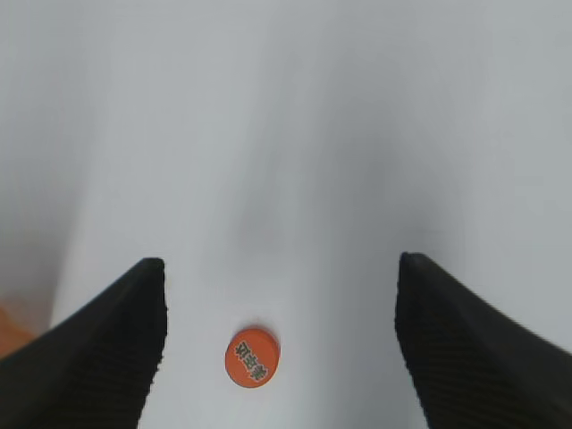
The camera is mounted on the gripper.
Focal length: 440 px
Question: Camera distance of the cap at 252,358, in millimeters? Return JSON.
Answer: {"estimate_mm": 241}

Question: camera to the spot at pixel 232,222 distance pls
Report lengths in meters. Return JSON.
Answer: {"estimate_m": 0.261}

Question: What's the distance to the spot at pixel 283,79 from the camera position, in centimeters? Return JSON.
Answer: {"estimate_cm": 27.0}

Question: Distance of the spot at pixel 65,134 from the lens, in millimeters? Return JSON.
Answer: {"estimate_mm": 269}

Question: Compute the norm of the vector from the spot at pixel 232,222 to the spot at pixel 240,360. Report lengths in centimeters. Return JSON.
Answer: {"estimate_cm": 7.7}

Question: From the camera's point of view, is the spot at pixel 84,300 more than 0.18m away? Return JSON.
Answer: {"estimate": true}

